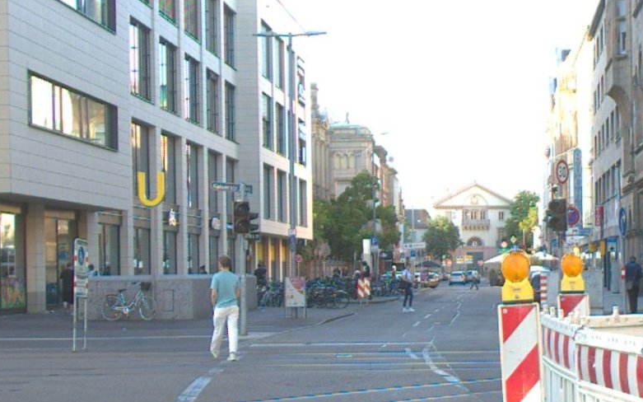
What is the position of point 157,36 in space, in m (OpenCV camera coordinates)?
(-7.73, -7.44, 65.50)

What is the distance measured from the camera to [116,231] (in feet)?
196

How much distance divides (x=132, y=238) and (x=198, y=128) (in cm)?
1464

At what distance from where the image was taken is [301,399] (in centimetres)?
1537

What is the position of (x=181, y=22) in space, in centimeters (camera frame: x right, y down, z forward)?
(-712, -876, 7057)

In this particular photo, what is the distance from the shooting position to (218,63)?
79428 millimetres

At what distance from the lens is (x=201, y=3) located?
75.2 metres

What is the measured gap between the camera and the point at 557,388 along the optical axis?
10860 millimetres

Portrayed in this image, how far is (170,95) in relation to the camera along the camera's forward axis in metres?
70.0

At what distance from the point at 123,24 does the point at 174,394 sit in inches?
1570

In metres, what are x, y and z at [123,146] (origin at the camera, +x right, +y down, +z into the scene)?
(-7.78, -2.05, 54.18)

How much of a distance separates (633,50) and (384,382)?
36.1 metres

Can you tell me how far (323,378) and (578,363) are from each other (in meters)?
8.34

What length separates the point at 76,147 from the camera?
48.5m

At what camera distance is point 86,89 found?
50174 millimetres

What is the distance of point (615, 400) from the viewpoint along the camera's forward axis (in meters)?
8.73
